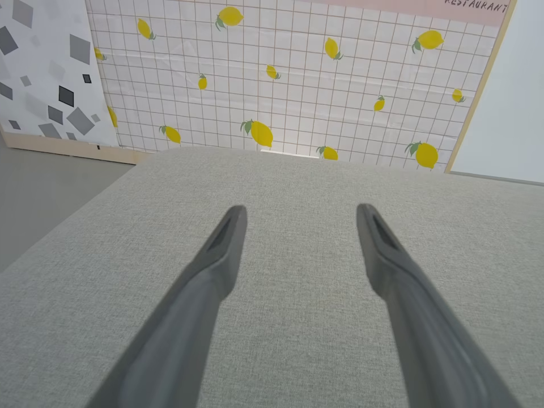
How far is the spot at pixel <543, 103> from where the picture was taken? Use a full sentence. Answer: The spot at pixel <543, 103> appears at a camera distance of 90.2 cm.
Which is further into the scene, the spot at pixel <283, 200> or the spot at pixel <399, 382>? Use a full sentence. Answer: Between the spot at pixel <283, 200> and the spot at pixel <399, 382>, the object deeper in the scene is the spot at pixel <283, 200>.
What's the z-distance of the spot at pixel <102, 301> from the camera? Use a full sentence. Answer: The camera sees the spot at pixel <102, 301> at a depth of 23.8 cm.
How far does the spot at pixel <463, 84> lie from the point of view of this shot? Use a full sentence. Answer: From where the picture was taken, the spot at pixel <463, 84> is about 78.8 cm away.
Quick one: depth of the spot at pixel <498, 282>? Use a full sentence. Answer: Measured from the camera, the spot at pixel <498, 282> is 24.8 cm away.
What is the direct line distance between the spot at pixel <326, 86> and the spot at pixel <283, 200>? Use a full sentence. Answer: Taking depth into account, the spot at pixel <326, 86> and the spot at pixel <283, 200> are 65.7 cm apart.
